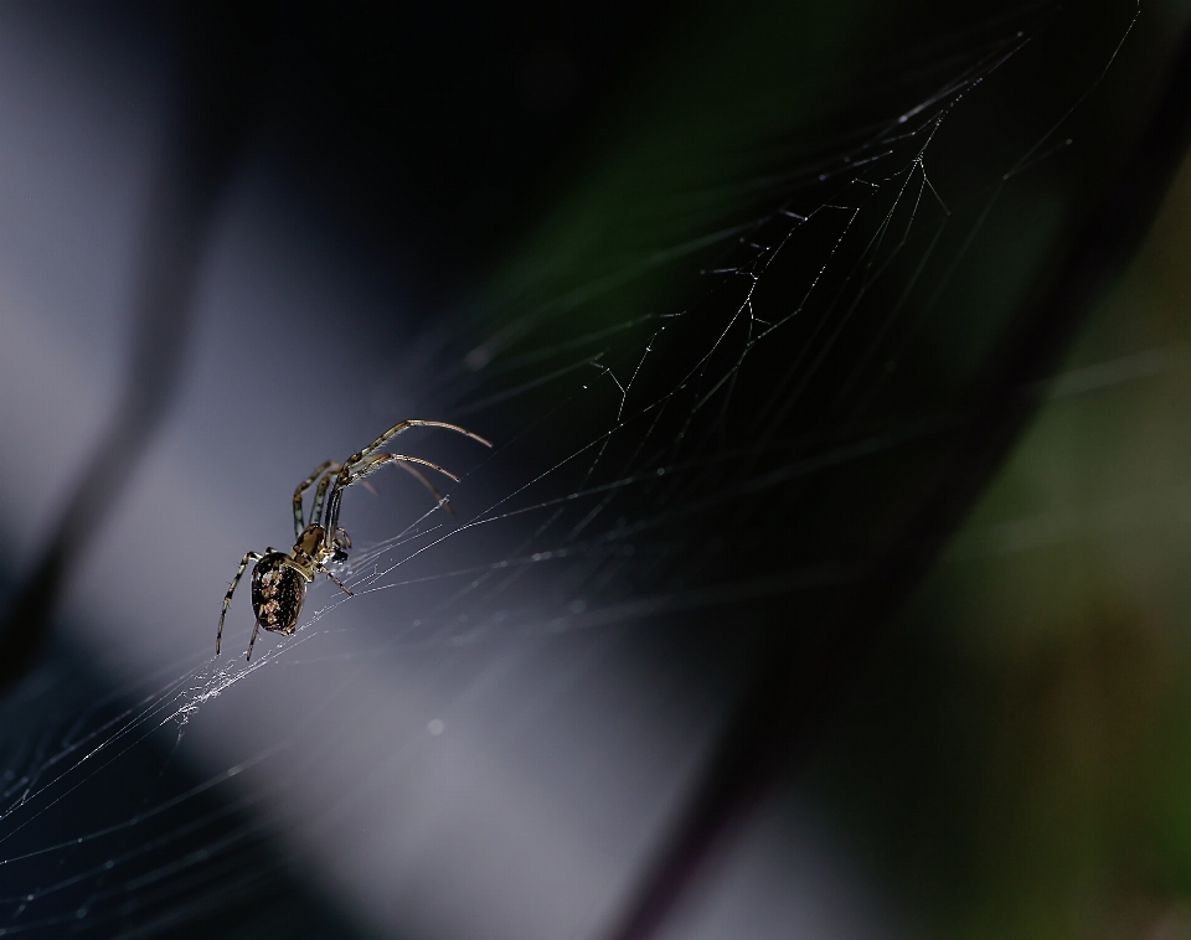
Under 0.03m from the camera, the spider?
A) No
B) Yes
-> A
Could you estimate how far pixel (650,98) is from the camera?
A) 0.043m
B) 0.169m
C) 0.333m
D) 0.086m
-> A
Range to pixel (876,377)?
A) 0.041m
B) 0.023m
-> A
How much distance separates the camera from pixel (561,14)?
A) 0.105m
B) 0.049m
-> B
Pixel (561,14) is how far from the spider at (321,535)?
A) 0.029m
B) 0.049m
C) 0.084m
-> A
distance from pixel (876,377) to pixel (776,81)?
-> 0.013m
i need the depth for pixel (776,81)
A) 0.061m
B) 0.143m
C) 0.094m
D) 0.040m
-> D
